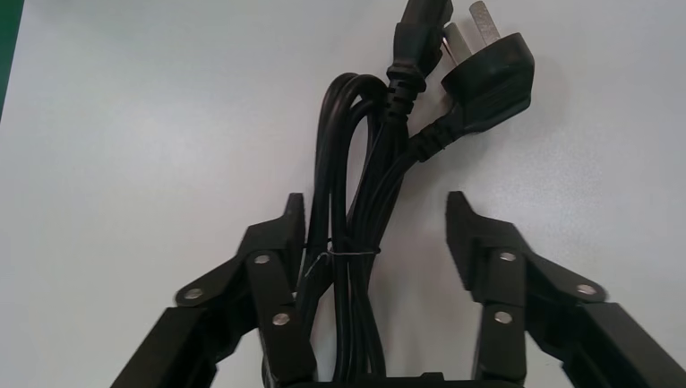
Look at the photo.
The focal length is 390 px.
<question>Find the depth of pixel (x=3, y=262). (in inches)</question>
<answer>11.7 inches.</answer>
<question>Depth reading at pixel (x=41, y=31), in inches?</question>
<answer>12.2 inches.</answer>
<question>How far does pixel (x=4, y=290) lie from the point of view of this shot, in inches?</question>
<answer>11.7 inches.</answer>
